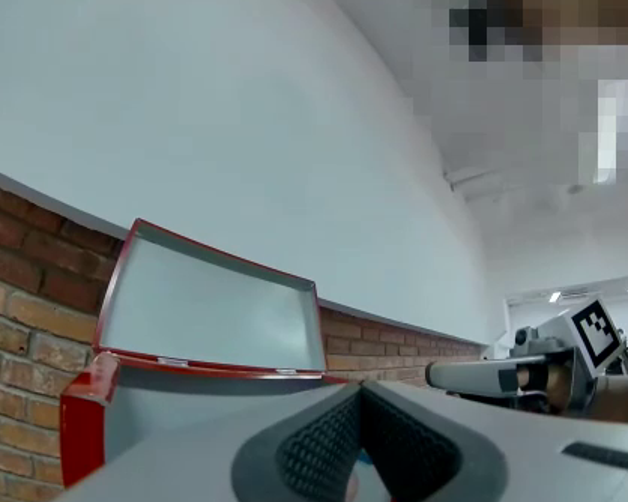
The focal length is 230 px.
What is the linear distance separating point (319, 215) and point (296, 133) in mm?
246

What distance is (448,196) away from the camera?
172.3 cm

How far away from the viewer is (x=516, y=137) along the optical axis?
5.094 ft

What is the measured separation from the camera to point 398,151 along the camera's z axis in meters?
1.117

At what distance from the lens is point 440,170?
1712 mm

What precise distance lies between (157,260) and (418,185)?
1.290 meters

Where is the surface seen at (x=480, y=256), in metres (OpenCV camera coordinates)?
(2.176, 0.040, 2.492)

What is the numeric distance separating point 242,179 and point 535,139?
106.19 inches

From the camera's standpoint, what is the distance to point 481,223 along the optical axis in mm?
2807

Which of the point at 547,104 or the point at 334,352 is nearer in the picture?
the point at 334,352

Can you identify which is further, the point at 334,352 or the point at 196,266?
the point at 334,352

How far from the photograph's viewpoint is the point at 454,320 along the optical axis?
4.224 ft

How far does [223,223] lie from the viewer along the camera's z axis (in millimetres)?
433

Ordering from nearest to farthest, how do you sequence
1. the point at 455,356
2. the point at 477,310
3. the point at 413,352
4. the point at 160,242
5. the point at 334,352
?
the point at 160,242
the point at 334,352
the point at 413,352
the point at 455,356
the point at 477,310

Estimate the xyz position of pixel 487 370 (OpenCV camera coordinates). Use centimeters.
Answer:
(13.7, 9.7, 13.4)

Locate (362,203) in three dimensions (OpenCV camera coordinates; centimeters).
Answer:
(16.6, -16.7, 76.9)

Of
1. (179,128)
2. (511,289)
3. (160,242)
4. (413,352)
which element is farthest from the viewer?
(511,289)

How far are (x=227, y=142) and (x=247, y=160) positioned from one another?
0.057 m

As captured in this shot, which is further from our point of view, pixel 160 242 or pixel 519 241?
pixel 519 241

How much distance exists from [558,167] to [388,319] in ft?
9.187

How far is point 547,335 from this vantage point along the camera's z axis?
0.144 meters

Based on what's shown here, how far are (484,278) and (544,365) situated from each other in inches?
125.25

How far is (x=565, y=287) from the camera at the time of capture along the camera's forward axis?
193.3cm
